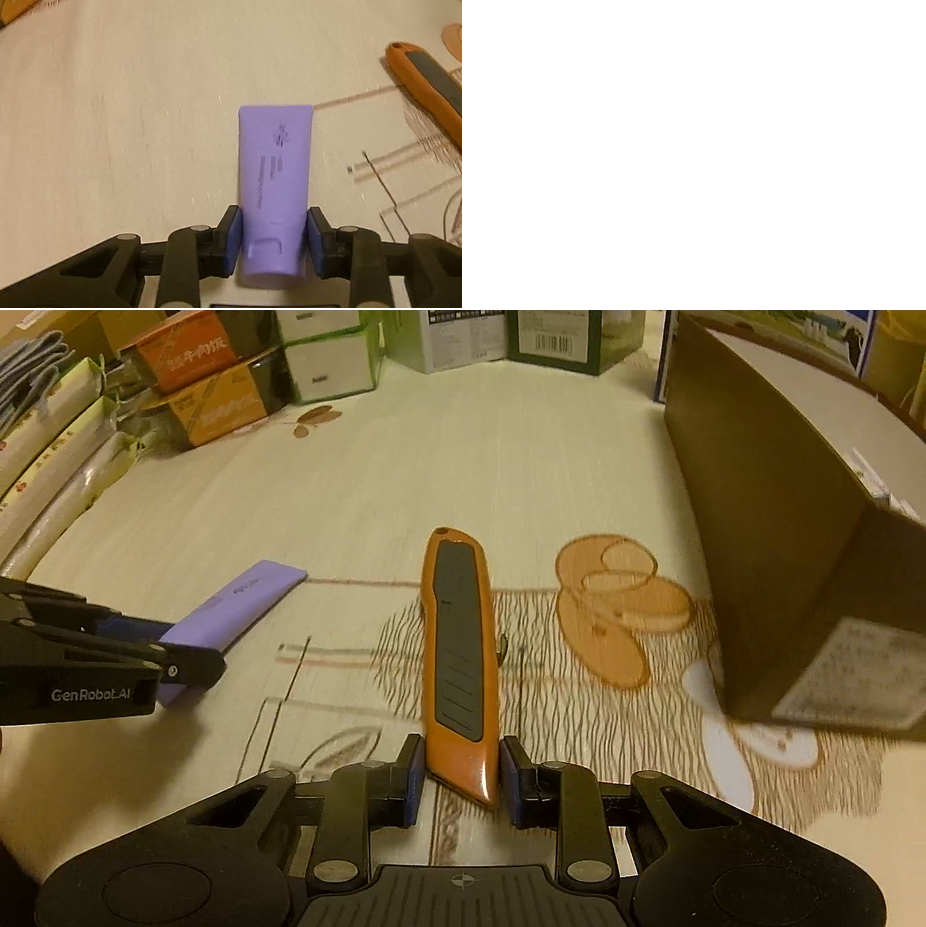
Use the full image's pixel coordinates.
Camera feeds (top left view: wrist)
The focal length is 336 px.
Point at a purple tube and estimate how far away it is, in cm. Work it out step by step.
Location: (275, 171)
Edge pixels: (239, 197), (308, 197)
Apparent span = 308 - 239 = 69 px
Physical span ~ 3.2 cm
Depth = focal length * physical span / apparent span = 336 * 3.2 / 69 = 15.6 cm
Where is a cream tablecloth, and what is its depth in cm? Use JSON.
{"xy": [150, 99], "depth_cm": 21.8}
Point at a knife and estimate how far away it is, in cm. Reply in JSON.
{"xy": [451, 108], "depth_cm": 19.4}
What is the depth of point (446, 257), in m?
0.080
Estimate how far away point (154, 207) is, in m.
0.174
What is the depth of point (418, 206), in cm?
17.4
